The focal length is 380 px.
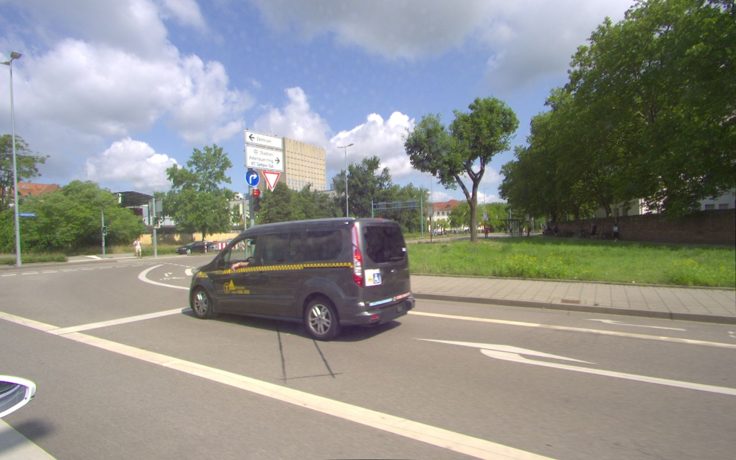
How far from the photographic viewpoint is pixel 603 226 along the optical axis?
4151 cm

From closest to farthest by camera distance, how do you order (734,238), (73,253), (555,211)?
1. (734,238)
2. (73,253)
3. (555,211)

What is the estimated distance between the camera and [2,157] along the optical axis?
183 feet

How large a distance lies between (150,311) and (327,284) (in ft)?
16.2

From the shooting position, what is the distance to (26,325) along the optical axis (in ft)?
22.3

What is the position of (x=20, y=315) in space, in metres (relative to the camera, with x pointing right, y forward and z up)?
(-7.21, 7.79, -1.56)

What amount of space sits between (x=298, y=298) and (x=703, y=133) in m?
27.5

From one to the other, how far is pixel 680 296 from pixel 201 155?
61191mm

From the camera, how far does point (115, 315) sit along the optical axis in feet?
25.1

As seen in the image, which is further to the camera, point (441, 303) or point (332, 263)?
point (441, 303)

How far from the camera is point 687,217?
28869 millimetres

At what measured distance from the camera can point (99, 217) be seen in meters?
40.7

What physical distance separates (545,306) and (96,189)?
47996 mm

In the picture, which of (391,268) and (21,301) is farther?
(21,301)

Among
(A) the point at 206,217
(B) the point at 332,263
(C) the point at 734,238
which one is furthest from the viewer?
(A) the point at 206,217

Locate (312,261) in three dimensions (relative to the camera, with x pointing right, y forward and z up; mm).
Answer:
(-872, 5840, -367)

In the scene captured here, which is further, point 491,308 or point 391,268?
point 491,308

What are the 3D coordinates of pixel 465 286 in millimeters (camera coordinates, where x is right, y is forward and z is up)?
(2663, 10327, -1298)

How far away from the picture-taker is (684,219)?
87.8 ft

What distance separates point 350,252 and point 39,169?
75492mm

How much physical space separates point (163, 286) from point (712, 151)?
30102mm

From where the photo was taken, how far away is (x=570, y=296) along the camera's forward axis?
8593mm

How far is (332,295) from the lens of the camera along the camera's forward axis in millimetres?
5448
